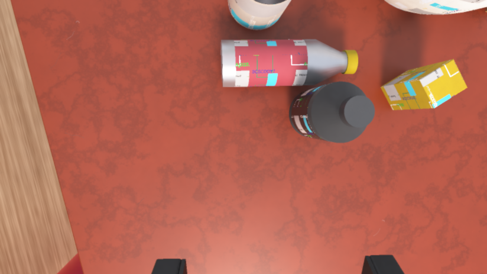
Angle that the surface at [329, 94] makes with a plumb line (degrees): 34 deg
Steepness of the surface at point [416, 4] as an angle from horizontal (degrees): 80 deg
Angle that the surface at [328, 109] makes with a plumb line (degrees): 34 deg
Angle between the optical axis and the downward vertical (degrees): 6 deg
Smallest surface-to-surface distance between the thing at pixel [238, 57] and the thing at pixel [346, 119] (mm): 4 mm
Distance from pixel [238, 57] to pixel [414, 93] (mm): 215 mm
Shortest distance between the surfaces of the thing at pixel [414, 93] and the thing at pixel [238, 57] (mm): 54 mm
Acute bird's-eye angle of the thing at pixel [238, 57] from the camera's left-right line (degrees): 2 deg
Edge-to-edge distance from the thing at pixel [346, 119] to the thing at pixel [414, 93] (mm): 71 mm
